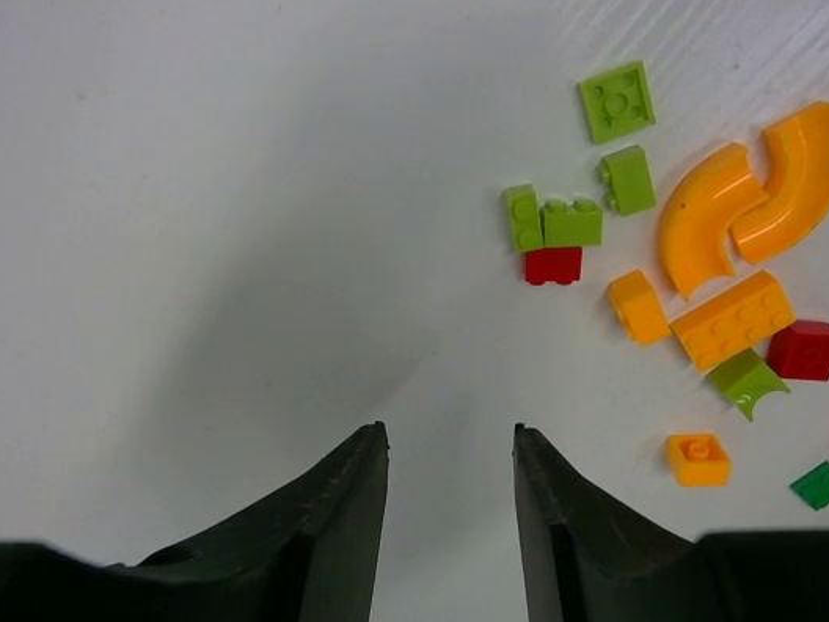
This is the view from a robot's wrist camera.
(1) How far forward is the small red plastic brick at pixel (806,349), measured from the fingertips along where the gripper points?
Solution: 39 millimeters
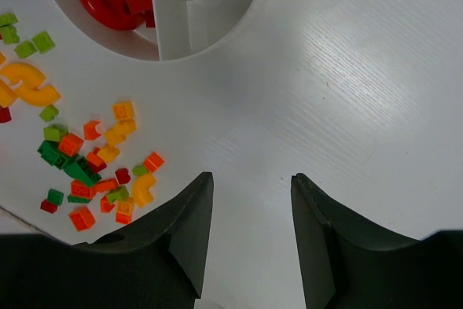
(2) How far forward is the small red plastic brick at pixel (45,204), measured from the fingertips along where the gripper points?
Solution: 91 millimeters
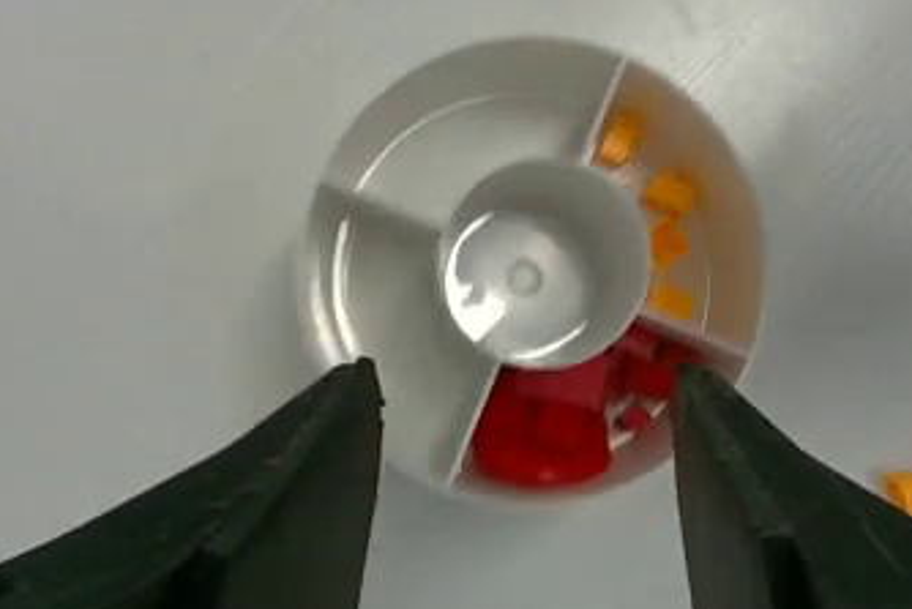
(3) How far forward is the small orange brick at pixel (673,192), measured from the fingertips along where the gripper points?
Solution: 179 millimeters
